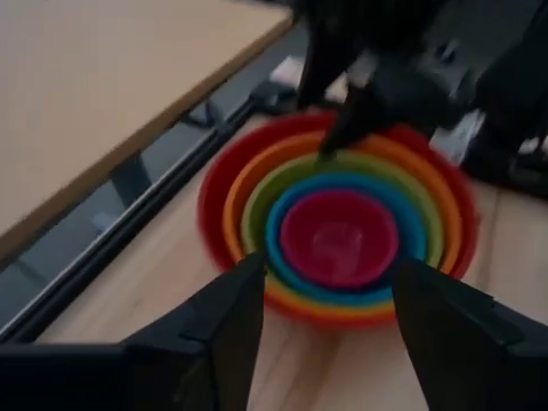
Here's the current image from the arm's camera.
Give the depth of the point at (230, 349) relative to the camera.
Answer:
about 6.9 centimetres
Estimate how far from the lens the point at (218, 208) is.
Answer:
about 35.3 centimetres
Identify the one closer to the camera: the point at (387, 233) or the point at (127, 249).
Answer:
the point at (387, 233)
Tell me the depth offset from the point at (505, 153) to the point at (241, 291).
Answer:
about -36.5 centimetres
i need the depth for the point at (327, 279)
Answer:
about 32.0 centimetres
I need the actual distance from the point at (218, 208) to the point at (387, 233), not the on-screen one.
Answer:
about 16.5 centimetres
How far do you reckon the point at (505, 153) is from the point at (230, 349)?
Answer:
about 48.8 centimetres
